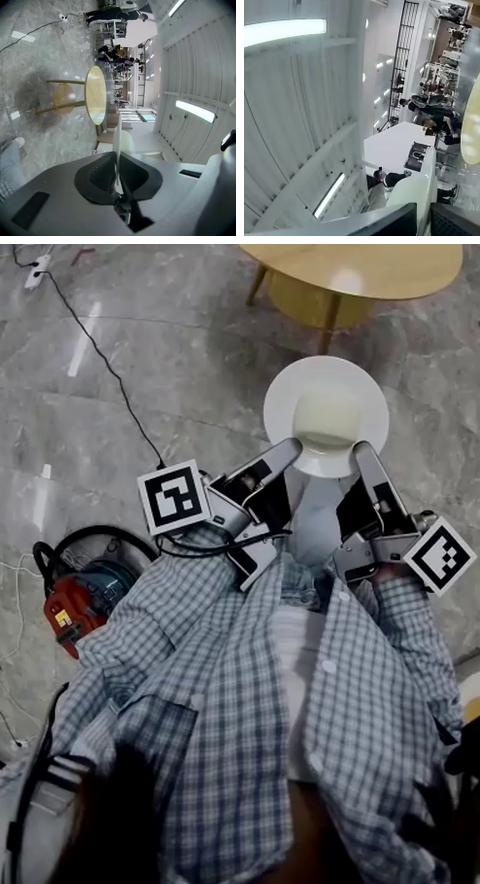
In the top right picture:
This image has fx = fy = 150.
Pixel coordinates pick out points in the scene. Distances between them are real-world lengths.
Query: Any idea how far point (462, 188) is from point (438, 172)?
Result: Approx. 4.9 ft
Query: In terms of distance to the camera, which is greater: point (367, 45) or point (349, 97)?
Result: Point (367, 45)
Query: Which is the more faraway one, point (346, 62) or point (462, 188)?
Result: Point (346, 62)
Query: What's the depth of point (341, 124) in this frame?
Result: Approx. 11.6 ft
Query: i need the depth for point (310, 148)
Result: Approx. 9.1 ft
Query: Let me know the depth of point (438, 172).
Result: Approx. 10.9 ft
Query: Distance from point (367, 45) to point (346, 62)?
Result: Approx. 12.8 ft
